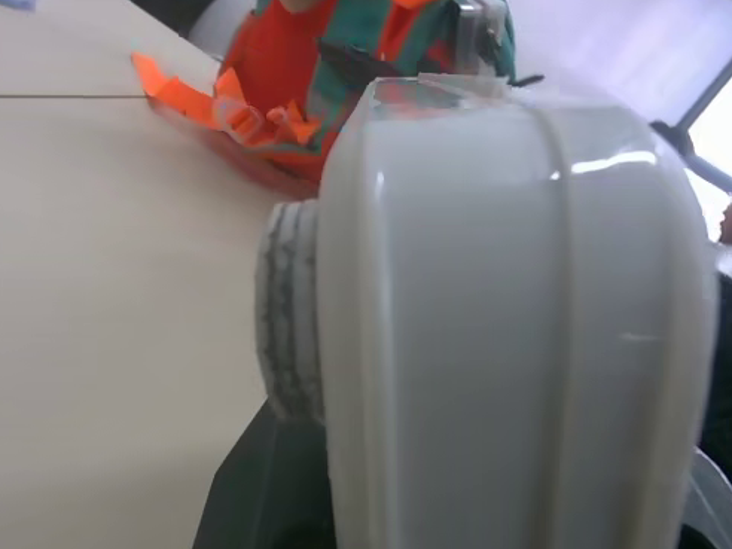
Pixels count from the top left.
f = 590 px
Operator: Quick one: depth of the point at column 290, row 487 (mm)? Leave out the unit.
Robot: 63
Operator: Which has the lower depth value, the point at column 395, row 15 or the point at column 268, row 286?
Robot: point at column 268, row 286
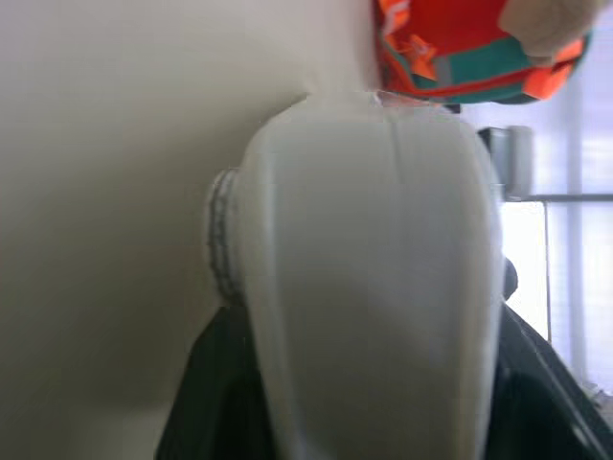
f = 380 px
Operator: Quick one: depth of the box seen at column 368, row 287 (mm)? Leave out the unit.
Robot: 55
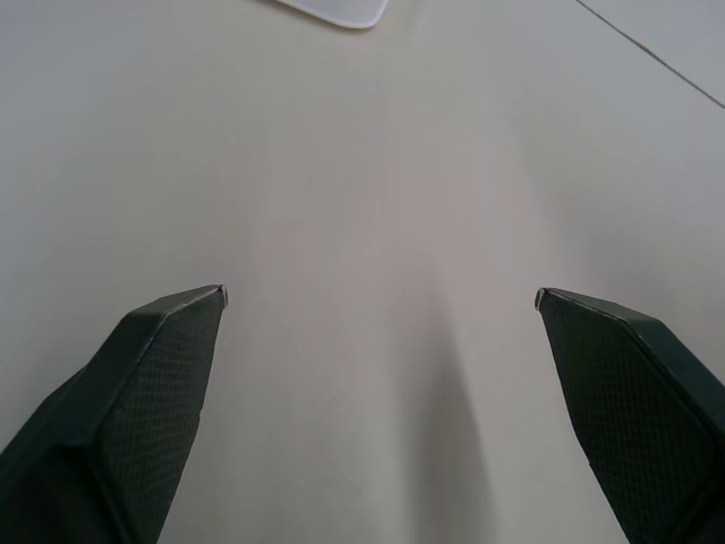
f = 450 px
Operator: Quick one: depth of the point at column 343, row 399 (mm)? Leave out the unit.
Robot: 118
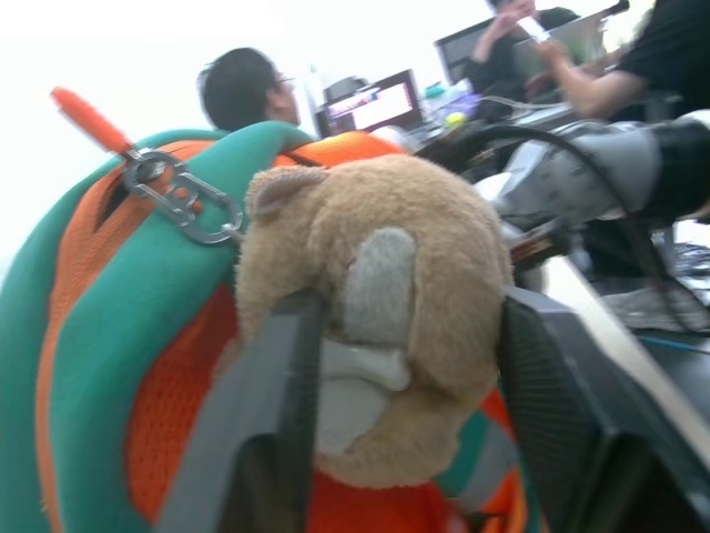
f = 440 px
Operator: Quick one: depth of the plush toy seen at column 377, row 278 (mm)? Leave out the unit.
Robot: 90
